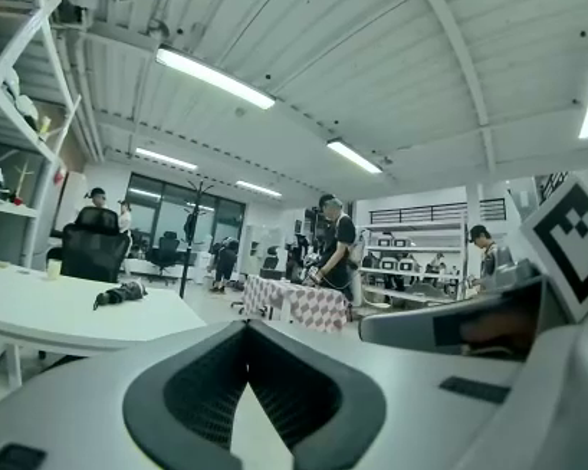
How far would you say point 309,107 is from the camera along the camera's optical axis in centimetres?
254.7

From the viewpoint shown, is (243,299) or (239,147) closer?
(243,299)

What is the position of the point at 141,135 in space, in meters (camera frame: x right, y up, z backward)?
(-2.537, 1.699, -2.858)

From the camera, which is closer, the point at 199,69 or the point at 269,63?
the point at 199,69

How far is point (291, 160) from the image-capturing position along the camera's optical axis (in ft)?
13.54

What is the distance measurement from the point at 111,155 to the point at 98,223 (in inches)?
158.52

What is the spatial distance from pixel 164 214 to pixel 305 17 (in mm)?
4875

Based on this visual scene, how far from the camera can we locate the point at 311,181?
5.17m

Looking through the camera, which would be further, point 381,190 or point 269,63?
point 381,190

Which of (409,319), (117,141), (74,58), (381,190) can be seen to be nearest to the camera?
(409,319)

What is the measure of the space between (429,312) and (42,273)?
1.18m

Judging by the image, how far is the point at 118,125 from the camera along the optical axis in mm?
2549

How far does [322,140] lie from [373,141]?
904mm

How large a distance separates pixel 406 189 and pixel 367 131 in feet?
8.29

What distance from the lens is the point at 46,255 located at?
1.06 m

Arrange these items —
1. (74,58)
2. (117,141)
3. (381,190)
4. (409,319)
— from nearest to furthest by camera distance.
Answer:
(409,319) → (74,58) → (117,141) → (381,190)

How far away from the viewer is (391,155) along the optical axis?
11.793 feet

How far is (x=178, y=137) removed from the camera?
331.2cm

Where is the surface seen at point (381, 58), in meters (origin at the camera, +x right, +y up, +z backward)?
(0.943, 1.663, -1.727)

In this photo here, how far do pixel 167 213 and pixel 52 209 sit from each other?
12.094 ft

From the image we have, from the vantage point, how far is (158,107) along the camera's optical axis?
2.45 metres

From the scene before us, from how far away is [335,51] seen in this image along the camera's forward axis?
1.69 meters

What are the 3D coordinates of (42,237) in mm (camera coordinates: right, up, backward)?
(-2066, -84, -1067)
